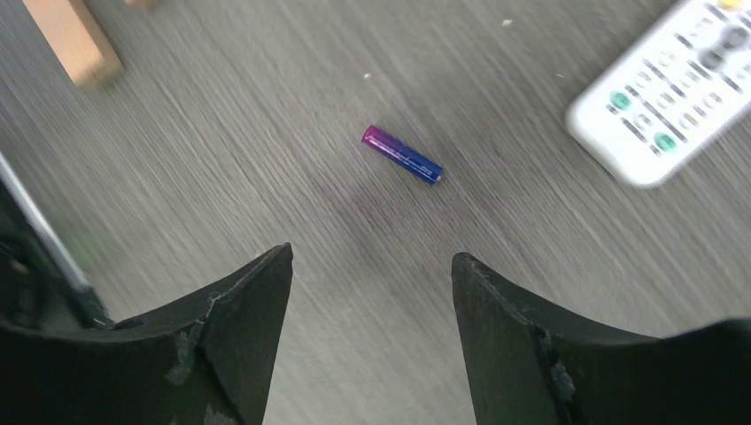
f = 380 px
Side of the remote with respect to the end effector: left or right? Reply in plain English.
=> Should be right.
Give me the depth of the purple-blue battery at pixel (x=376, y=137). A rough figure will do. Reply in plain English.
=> 192 mm from the camera.
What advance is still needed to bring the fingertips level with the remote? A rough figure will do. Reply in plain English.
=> 54 mm more.
